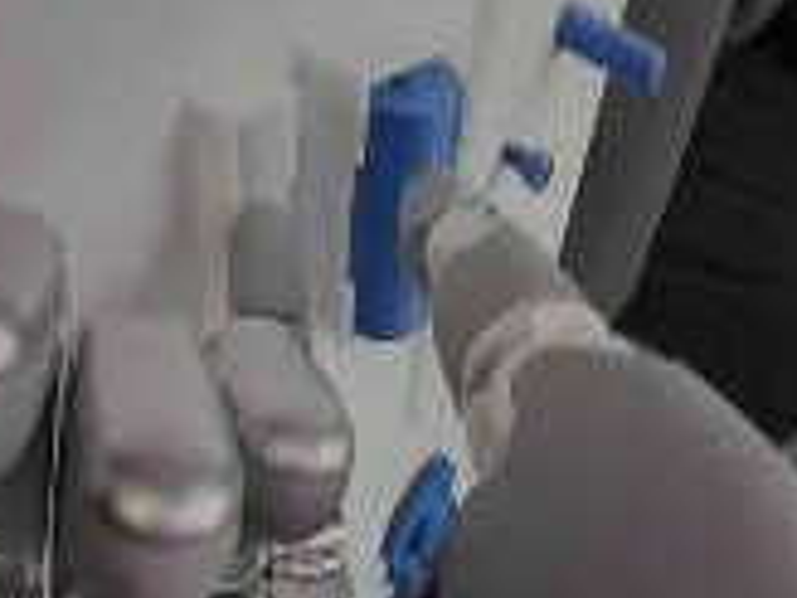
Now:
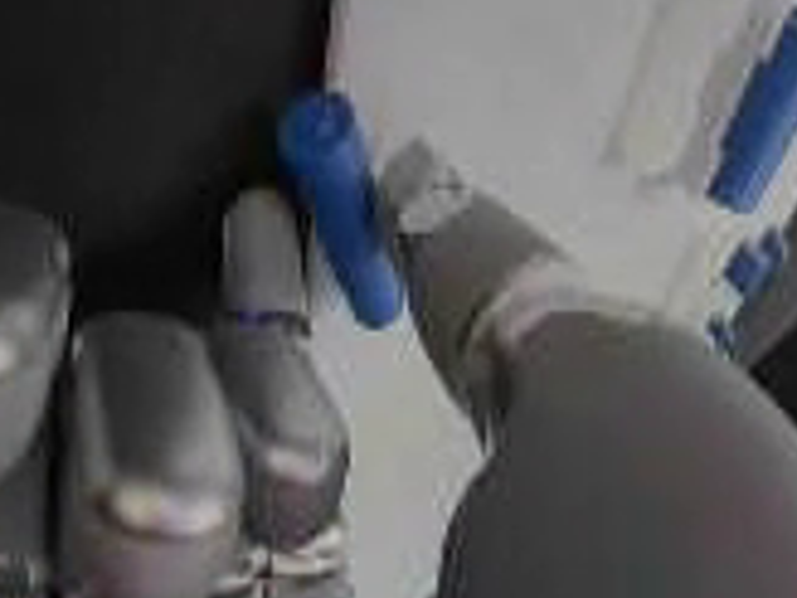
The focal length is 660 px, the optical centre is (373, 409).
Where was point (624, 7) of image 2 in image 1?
[112, 232]
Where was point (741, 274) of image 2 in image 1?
hidden
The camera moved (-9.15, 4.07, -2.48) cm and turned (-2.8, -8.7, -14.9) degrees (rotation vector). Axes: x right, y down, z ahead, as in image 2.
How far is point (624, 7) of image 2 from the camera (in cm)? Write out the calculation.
Match in image 1: (112, 232)
Lens distortion: too large to triangulate
Estimated depth ≈ 15.7 cm
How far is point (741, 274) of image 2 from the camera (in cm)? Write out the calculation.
Match in image 1: hidden, so can't triangulate
Estimated depth ≈ 34.3 cm
